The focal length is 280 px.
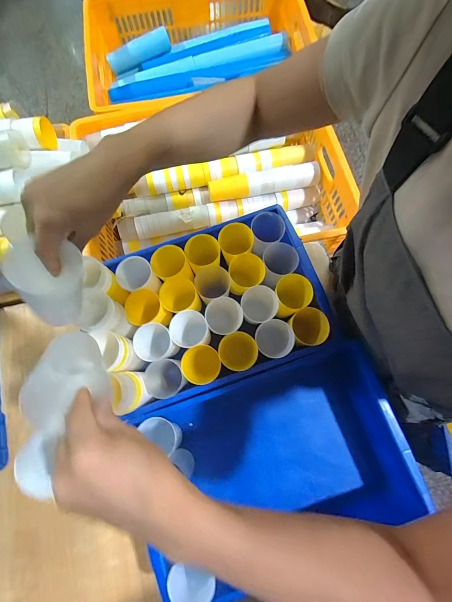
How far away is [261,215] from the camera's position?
515 millimetres

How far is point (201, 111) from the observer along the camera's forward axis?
31.6 cm

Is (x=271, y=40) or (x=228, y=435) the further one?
(x=271, y=40)

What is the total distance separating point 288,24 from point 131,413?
1.297 meters

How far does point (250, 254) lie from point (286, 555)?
0.401 m

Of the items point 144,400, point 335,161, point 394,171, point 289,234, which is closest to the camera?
point 394,171

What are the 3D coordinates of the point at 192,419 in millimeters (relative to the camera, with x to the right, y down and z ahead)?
(-63, 225, 526)

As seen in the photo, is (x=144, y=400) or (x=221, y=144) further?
(x=144, y=400)

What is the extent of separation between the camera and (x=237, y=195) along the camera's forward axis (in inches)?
30.26

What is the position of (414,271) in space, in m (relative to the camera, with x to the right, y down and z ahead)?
(0.149, -0.023, 0.220)

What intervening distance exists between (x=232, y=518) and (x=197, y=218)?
0.690 meters

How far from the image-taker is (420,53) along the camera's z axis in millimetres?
197

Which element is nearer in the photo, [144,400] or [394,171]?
[394,171]

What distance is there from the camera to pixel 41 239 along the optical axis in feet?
0.841

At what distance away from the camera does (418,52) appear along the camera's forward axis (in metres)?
0.198

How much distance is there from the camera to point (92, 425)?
0.711 ft

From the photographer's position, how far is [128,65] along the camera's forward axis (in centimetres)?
92.8

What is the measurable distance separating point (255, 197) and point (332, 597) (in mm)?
759

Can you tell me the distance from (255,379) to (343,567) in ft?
0.854

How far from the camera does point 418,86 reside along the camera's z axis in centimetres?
20.6

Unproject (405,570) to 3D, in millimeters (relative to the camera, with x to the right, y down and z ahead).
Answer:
(130, 196, 202)

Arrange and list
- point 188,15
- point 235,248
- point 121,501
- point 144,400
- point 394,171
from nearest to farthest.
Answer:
point 121,501
point 394,171
point 144,400
point 235,248
point 188,15

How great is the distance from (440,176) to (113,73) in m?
1.116
